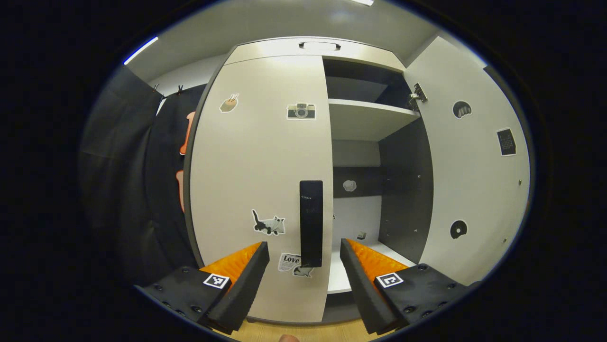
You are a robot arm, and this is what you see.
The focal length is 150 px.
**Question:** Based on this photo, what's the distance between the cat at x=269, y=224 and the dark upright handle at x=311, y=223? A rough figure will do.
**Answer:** 3 inches

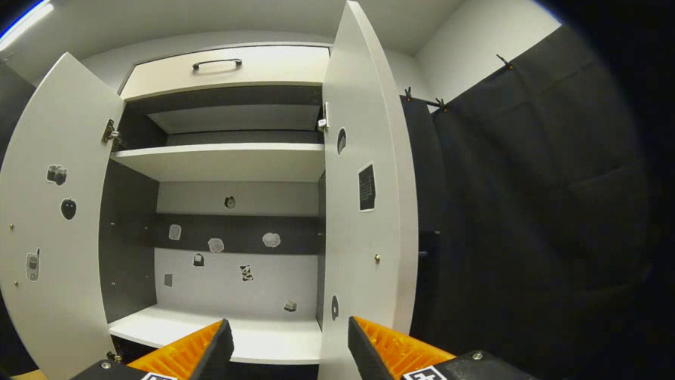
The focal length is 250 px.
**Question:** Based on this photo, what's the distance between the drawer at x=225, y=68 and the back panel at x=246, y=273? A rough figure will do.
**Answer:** 23 inches

